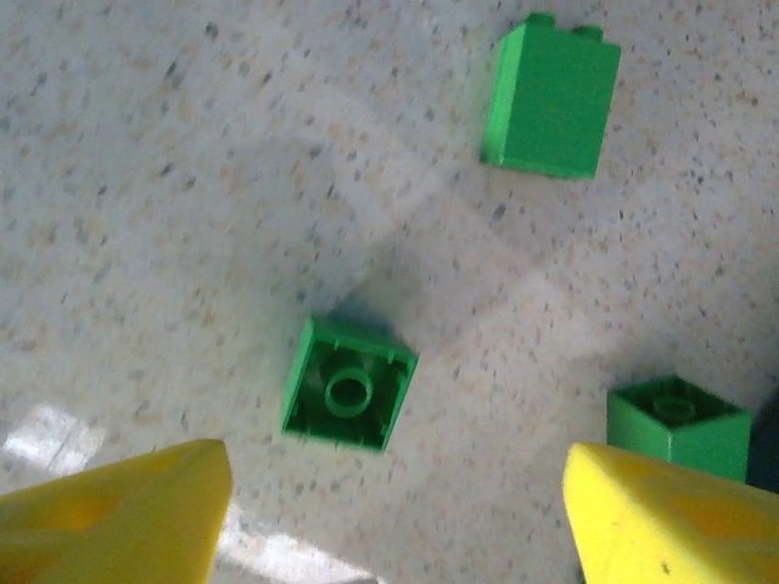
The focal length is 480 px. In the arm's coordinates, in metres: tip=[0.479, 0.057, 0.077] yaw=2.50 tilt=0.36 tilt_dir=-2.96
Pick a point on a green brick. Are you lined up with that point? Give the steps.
Green brick: pixel (555, 76)
Where the gripper would land: (358, 381)
Offset right in the picture ≈ 0.059 m
Offset up in the picture ≈ 0.085 m
Picture right, in the arm's axes = (cos(yaw), sin(yaw)) = (cos(2.50), sin(2.50)) = (-0.801, 0.598)
Picture up, in the arm's axes = (-sin(yaw), cos(yaw)) = (-0.598, -0.801)
Move = offset right × picture right + offset up × picture up = 0.059 × (-0.801, 0.598) + 0.085 × (-0.598, -0.801) = (-0.098, -0.033) m
New position = tip + move = (0.479, 0.057) + (-0.098, -0.033) = (0.381, 0.024) m
Length of the move = √((-0.098)² + (-0.033)²) = 0.103 m
Lined up (within 0.02 m)? 0.103 ≥ 0.02, so no
